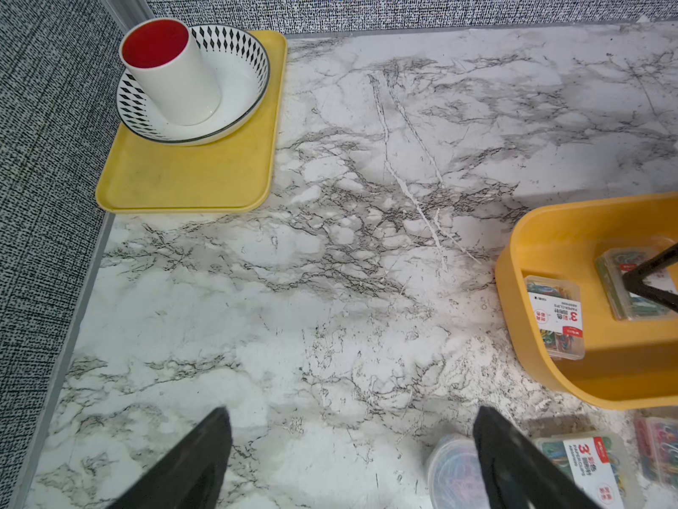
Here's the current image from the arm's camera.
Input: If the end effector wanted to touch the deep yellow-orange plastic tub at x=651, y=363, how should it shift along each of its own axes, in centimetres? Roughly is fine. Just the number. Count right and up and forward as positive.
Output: (29, -12, 14)
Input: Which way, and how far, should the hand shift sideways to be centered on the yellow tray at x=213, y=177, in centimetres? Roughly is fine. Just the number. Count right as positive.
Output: -17
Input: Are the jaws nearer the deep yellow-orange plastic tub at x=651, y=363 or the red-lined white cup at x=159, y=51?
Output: deep yellow-orange plastic tub
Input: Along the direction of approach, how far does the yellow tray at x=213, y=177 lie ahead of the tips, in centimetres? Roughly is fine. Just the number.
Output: 30
